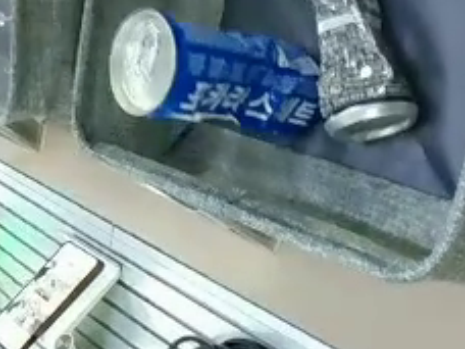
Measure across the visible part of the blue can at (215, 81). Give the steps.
Real span ~ 4.7 cm
Edge pixels: (210, 118), (223, 32)
Span in pixels = sqrt((223 - 210)**2 + (118 - 32)**2) = 87 px
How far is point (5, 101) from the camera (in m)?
0.608
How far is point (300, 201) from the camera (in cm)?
43.3
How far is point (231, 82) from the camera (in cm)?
38.1
